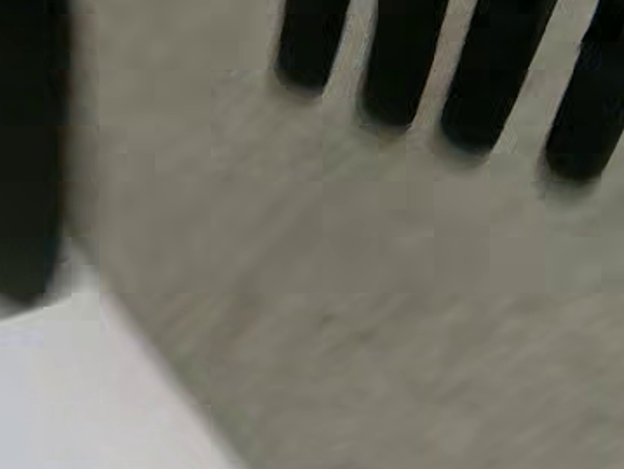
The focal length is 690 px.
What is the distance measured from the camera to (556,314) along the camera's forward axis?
55.1 cm

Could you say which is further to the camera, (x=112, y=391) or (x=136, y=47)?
(x=136, y=47)

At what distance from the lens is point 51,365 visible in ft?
1.689

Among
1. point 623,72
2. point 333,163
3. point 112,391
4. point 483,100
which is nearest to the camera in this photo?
point 623,72

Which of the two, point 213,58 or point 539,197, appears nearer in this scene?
point 539,197

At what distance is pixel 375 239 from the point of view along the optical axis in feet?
2.000

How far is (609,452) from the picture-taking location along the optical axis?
523mm

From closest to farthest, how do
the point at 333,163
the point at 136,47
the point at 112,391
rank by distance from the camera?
the point at 112,391, the point at 333,163, the point at 136,47

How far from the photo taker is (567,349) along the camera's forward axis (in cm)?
54.4

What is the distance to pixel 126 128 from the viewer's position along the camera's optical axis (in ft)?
2.351

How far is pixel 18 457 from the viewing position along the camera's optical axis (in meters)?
0.410

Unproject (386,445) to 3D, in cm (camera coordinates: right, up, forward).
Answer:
(6.3, -18.0, 58.0)

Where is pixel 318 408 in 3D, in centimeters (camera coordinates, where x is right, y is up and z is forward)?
(0.5, -15.5, 60.5)

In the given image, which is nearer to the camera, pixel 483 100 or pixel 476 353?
pixel 483 100

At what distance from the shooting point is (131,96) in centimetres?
72.1

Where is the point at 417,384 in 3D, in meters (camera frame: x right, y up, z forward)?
(0.090, -0.128, 0.580)

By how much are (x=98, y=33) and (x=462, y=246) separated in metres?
0.454

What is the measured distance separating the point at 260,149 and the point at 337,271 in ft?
0.465

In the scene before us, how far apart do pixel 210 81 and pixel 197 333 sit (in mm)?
250

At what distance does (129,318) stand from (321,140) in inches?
10.15

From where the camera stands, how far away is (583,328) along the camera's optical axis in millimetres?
543

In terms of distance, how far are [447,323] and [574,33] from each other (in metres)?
0.266

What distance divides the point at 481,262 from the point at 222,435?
28.3 cm
